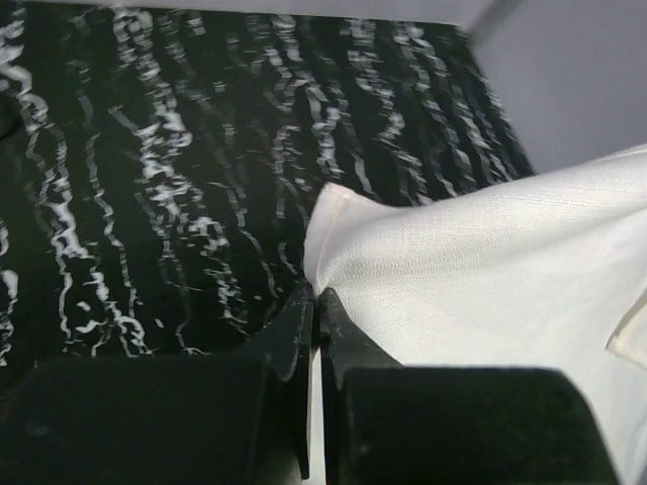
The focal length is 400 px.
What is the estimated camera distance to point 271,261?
45.2cm

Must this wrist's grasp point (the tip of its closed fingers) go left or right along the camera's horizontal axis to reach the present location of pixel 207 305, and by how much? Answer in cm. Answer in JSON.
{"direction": "left", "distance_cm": 12.0}

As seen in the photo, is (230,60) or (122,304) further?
(230,60)

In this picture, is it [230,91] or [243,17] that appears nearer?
[230,91]

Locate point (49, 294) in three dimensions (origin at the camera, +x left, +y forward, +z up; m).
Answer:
(0.255, 0.361, -0.045)

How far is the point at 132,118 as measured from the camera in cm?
45.1

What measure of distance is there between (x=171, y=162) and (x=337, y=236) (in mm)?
352

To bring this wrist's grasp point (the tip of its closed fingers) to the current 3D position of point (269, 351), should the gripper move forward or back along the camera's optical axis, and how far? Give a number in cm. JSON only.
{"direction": "back", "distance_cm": 6.3}

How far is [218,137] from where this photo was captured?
0.48 metres

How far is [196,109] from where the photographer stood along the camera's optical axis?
486 millimetres

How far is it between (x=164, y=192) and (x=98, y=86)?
151 millimetres

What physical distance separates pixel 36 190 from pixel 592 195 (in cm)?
46.0

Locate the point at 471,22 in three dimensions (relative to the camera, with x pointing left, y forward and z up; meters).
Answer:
(-0.289, 0.769, 0.441)

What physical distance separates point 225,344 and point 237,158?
22.3 cm

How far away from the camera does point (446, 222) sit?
16.8 centimetres

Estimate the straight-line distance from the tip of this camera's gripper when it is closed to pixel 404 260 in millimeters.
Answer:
42

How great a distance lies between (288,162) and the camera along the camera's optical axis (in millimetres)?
508

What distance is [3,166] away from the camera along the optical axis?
384 mm

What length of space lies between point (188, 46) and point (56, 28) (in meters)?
0.15

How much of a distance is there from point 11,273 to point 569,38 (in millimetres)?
835

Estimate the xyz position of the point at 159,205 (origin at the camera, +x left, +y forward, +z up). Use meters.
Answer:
(0.180, 0.427, 0.044)

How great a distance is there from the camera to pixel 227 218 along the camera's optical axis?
1.478 feet

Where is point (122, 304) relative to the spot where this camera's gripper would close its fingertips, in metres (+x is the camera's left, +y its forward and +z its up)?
(0.194, 0.231, -0.037)

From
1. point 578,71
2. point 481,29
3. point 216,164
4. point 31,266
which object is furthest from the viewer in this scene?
point 481,29

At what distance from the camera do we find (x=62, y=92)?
43.1 cm

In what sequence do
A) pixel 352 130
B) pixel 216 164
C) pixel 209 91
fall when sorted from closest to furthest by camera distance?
1. pixel 216 164
2. pixel 209 91
3. pixel 352 130
